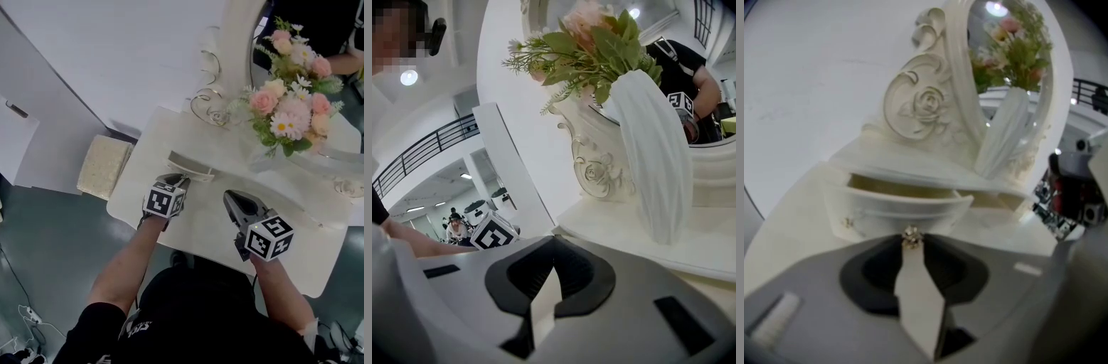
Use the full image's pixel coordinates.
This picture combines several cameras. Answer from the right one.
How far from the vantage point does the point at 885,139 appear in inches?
7.77

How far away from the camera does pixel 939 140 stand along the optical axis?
240mm

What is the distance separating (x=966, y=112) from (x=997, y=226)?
11.91 inches

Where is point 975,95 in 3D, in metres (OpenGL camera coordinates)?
(0.112, 0.185, -0.188)

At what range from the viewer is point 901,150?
196 mm

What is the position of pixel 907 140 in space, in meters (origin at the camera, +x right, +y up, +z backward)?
(-0.038, 0.087, -0.212)

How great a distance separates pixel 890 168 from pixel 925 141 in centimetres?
14.2

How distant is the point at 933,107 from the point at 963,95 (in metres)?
0.078

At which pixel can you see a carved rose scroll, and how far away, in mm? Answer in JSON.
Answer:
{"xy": [920, 106], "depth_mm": 172}

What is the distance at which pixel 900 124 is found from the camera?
19.0 cm

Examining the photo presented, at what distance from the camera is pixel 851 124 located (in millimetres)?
180

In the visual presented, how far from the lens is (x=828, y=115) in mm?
152

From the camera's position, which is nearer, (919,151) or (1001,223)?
(919,151)

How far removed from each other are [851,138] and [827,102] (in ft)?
0.323

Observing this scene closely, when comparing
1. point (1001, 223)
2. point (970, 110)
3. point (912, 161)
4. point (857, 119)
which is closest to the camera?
point (912, 161)

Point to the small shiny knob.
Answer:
[912, 236]

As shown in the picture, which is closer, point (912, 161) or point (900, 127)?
point (912, 161)

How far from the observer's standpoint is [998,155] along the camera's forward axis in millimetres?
194

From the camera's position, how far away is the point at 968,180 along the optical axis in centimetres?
17.6
